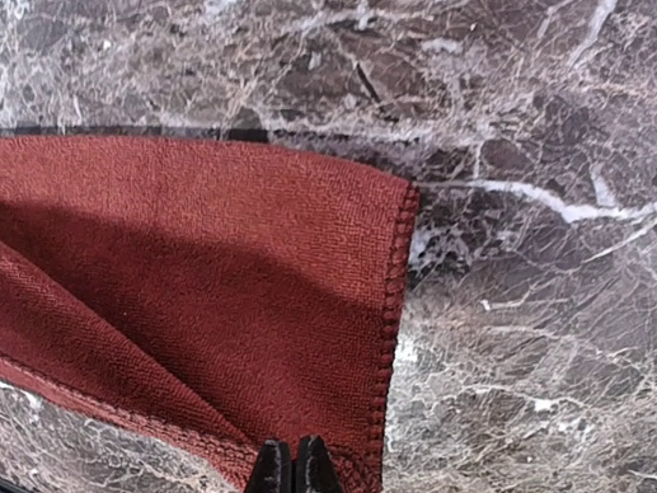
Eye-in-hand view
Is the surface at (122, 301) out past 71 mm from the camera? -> Yes
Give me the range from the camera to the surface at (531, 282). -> Around 161 mm
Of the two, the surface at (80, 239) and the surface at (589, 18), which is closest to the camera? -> The surface at (589, 18)
